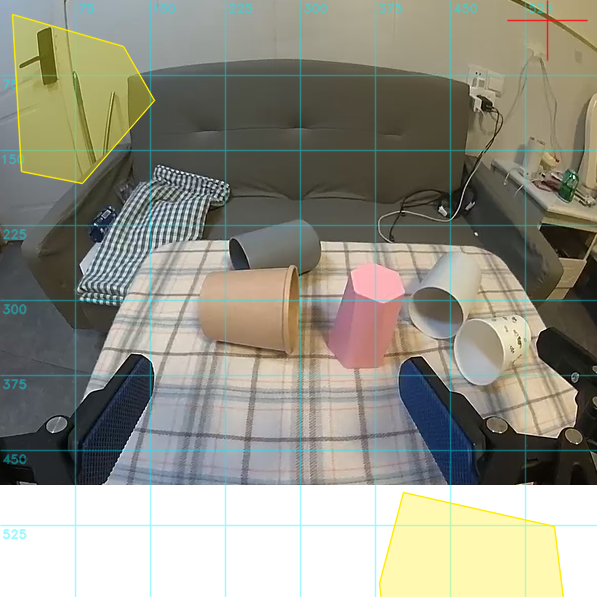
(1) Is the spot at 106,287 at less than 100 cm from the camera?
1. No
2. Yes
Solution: 2. Yes
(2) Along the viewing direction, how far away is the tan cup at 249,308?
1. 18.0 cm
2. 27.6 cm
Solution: 2. 27.6 cm
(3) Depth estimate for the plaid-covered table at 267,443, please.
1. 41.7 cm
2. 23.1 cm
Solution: 2. 23.1 cm
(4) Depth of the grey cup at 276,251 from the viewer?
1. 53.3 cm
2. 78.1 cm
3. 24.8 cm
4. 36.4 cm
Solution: 4. 36.4 cm
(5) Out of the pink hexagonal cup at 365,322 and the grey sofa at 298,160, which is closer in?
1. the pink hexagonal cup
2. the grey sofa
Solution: 1. the pink hexagonal cup
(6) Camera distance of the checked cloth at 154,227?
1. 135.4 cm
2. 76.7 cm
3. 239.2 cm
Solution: 2. 76.7 cm
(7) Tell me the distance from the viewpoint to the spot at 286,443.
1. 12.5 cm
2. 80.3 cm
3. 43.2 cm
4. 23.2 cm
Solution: 4. 23.2 cm
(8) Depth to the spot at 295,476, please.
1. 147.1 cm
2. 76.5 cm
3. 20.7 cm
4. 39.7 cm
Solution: 3. 20.7 cm
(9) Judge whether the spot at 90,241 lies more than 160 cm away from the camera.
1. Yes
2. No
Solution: 2. No
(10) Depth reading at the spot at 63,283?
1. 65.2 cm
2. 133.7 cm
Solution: 1. 65.2 cm
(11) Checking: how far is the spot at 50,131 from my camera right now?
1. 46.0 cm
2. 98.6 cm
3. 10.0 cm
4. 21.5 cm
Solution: 2. 98.6 cm
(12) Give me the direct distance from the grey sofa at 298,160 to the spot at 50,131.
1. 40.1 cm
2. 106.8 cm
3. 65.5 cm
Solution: 2. 106.8 cm
